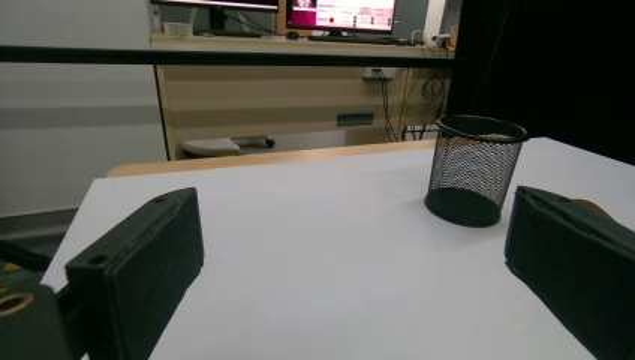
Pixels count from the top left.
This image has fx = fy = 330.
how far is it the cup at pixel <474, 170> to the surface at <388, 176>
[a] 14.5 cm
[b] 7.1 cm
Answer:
a
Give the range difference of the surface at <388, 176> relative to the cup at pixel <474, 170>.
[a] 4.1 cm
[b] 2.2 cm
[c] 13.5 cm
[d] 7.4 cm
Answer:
c
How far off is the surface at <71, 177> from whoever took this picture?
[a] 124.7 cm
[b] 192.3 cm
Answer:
a
